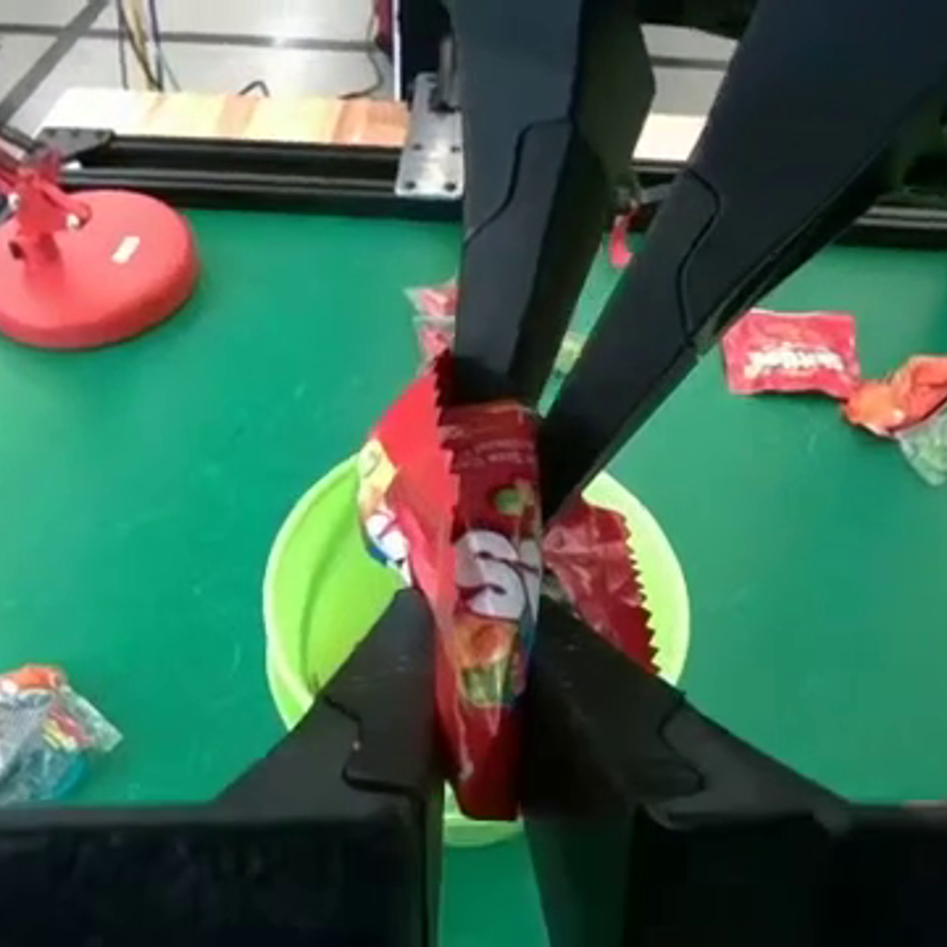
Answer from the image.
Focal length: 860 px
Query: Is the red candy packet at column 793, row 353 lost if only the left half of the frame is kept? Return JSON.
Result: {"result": "yes"}
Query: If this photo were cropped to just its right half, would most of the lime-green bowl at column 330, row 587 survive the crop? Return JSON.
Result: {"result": "no"}
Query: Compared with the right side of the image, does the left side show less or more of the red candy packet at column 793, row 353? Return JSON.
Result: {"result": "less"}
